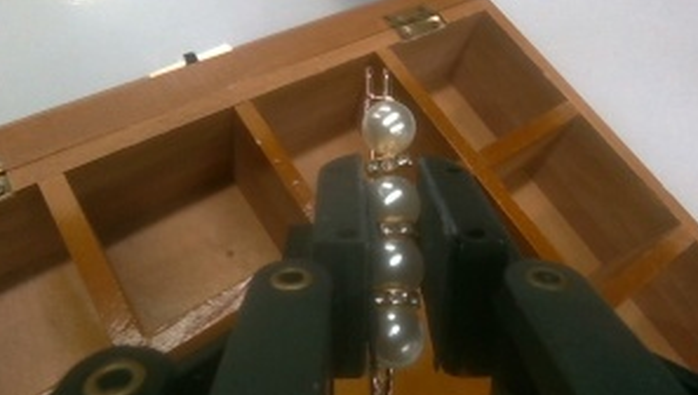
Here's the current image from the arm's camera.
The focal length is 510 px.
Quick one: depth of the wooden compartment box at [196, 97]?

Approximately 174 mm.

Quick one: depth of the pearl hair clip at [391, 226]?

Approximately 97 mm.

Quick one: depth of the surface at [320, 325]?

Approximately 62 mm.

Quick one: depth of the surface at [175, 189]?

Approximately 195 mm.

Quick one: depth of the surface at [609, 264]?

Approximately 220 mm.

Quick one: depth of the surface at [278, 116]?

Approximately 196 mm.

